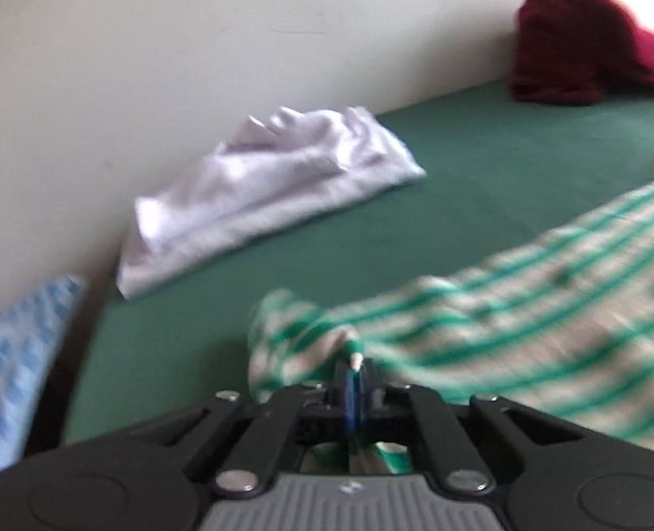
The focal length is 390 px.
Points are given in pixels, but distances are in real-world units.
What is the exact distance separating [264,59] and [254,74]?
0.021m

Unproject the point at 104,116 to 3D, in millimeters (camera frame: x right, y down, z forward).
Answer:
(-270, -180, 403)

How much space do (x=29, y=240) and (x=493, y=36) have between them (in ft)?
2.301

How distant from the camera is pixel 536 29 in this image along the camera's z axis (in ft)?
1.161

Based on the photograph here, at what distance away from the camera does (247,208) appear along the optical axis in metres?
0.365

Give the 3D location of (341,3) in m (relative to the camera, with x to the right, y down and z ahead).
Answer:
(0.013, -0.306, 0.392)

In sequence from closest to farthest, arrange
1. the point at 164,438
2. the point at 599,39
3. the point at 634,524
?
the point at 634,524 → the point at 164,438 → the point at 599,39

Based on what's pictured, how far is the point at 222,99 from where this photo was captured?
0.429 m

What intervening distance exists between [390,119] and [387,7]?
0.147 metres

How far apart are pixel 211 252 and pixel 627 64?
489 millimetres

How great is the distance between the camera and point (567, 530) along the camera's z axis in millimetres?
41

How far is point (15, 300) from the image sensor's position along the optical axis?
1.593 ft

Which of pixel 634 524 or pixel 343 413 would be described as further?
pixel 343 413

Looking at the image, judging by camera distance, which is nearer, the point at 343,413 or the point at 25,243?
the point at 343,413

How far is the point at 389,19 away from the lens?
0.411 meters

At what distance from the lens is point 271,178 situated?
37.5cm

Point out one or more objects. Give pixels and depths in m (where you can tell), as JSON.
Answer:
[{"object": "white folded garment", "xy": [267, 188], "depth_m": 0.373}, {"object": "green table", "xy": [500, 167]}, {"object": "dark red sweater", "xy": [585, 57], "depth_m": 0.334}, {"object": "green-and-cream striped garment", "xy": [579, 300]}]

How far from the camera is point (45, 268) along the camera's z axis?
0.478 metres
